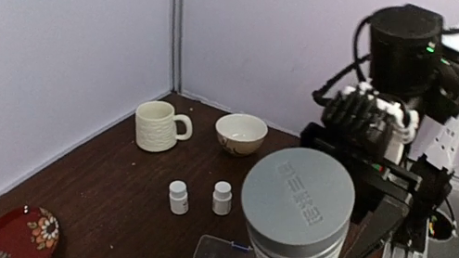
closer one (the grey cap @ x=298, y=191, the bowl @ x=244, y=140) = grey cap
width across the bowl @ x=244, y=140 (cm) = 11.8
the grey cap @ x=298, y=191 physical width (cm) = 4.9
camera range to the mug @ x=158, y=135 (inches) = 26.6
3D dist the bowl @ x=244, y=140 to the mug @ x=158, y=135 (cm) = 19.5
